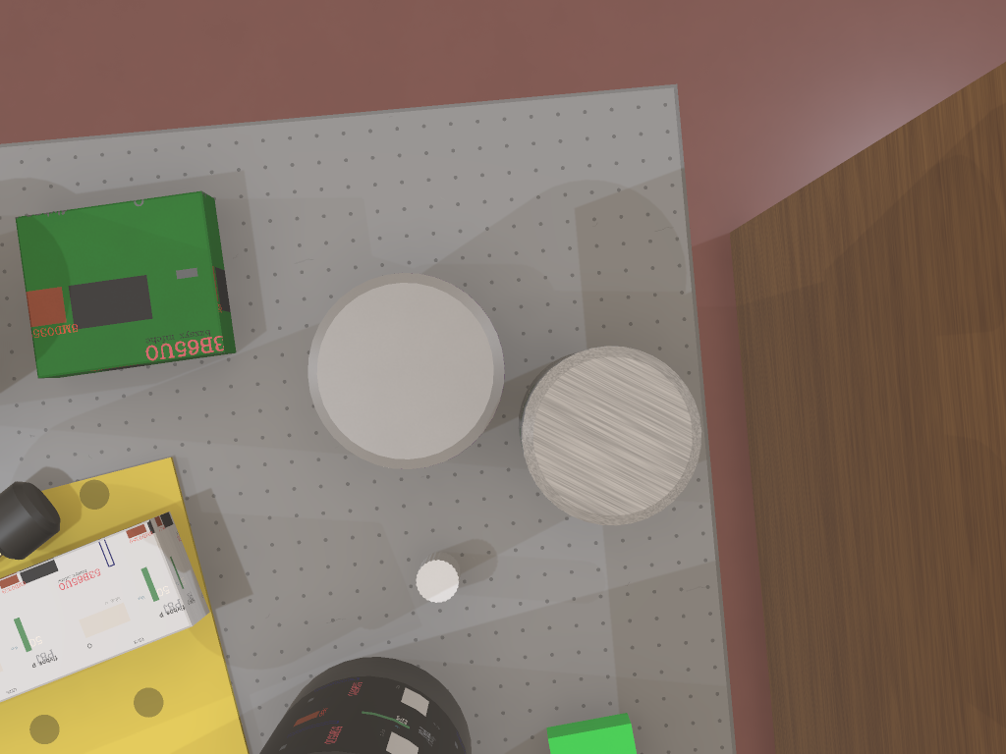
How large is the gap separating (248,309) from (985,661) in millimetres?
478

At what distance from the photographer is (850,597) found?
3.665ft

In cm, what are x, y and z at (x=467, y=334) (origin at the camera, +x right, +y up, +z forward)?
(-1.3, 1.6, 51.1)

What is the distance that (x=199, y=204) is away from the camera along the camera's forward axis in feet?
1.944

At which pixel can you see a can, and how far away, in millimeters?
[406, 370], 511 millimeters

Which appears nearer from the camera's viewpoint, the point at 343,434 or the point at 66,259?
the point at 343,434

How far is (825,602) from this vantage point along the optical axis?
1209mm

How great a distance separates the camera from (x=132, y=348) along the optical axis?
0.593 m

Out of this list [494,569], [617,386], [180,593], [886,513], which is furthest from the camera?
[886,513]

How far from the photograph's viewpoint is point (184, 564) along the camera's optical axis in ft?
1.991

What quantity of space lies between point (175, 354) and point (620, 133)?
0.221 meters

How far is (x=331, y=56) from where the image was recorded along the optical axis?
1.528m

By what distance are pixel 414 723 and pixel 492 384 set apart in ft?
0.447

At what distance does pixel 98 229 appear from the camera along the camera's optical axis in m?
0.592

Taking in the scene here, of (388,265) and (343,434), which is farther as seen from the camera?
(388,265)

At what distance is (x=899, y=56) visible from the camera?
1.528 meters

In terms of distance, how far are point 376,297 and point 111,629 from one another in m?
0.195

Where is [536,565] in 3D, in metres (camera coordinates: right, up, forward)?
(0.015, -0.086, 0.621)
